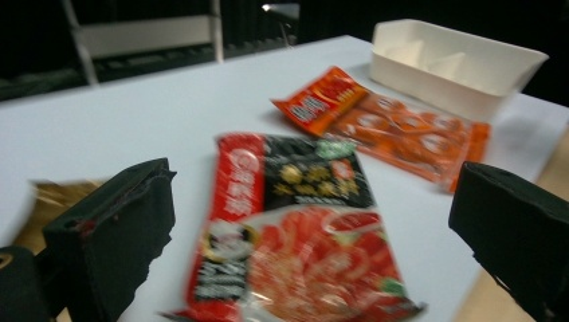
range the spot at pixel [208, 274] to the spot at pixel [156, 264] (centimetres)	6.1
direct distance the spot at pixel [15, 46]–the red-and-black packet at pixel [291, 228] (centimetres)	212.7
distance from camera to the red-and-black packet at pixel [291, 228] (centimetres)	21.0
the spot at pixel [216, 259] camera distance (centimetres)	18.2
